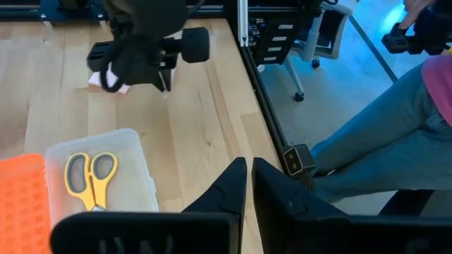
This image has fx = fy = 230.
[request] Which side of centre would the scissors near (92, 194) appear on in a copy of this photo wrongly mirrored left-to-right once, left or right?
[reply] Right.
[request] Someone meant to say 'the left one' of the scissors and the orange lid, as the camera sees them, but said 'the right one' by mistake. Which did they intend, the orange lid or the scissors?
[reply] The orange lid.
[request] To centre the orange lid in the next shot, should the wrist yaw right or left?
[reply] Left.
